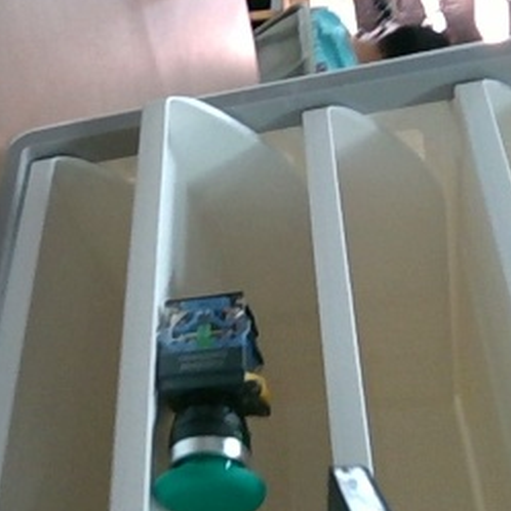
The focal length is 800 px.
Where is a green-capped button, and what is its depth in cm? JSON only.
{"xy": [208, 489], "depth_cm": 24.5}
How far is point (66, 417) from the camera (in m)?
0.328
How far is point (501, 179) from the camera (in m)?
0.306
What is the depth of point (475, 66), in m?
0.344
